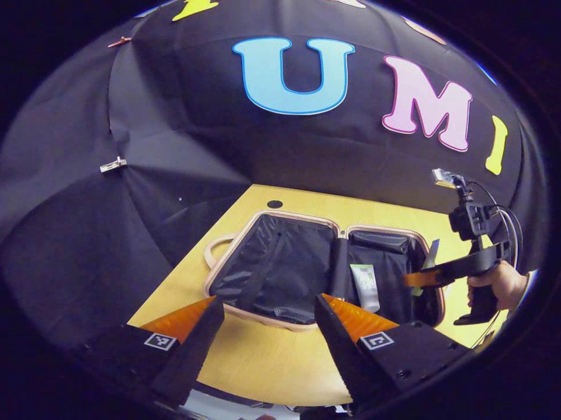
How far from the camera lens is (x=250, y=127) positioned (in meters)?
0.531

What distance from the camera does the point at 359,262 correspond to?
1.374ft

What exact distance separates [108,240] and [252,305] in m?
0.550

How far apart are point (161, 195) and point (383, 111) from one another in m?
0.789

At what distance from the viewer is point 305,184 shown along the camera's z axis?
691 millimetres

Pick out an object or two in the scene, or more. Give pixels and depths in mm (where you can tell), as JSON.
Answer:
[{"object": "pale yellow wooden tabletop", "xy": [258, 361]}, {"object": "little metal clip", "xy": [113, 165], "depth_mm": 399}]

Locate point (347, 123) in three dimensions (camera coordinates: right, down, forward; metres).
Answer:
(0.196, -0.283, 0.462)

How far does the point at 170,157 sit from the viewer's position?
0.552m

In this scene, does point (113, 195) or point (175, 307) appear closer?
point (175, 307)

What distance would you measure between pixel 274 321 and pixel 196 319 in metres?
0.217

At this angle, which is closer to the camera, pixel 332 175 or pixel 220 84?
pixel 220 84

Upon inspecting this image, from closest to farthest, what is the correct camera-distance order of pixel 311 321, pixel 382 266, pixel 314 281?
pixel 311 321, pixel 314 281, pixel 382 266

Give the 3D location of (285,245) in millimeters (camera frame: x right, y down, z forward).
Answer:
(12, 93, 427)

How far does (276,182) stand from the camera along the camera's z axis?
28.18 inches

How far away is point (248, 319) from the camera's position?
28.2cm

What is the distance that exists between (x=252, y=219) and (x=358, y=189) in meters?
0.411

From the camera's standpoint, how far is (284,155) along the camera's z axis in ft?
1.977

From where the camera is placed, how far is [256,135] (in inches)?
21.75
